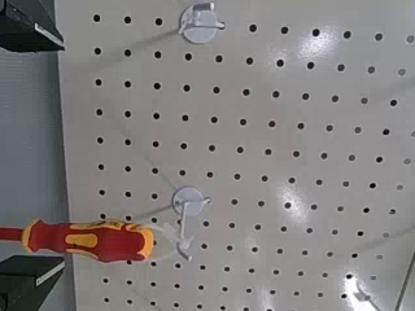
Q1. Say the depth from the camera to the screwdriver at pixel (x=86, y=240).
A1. 8.3 inches

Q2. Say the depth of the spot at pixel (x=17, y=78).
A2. 11.7 inches

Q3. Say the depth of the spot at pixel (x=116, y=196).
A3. 12.0 inches

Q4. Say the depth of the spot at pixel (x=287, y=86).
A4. 10.8 inches

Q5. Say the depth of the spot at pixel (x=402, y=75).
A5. 10.7 inches

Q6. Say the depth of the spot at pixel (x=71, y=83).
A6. 10.8 inches

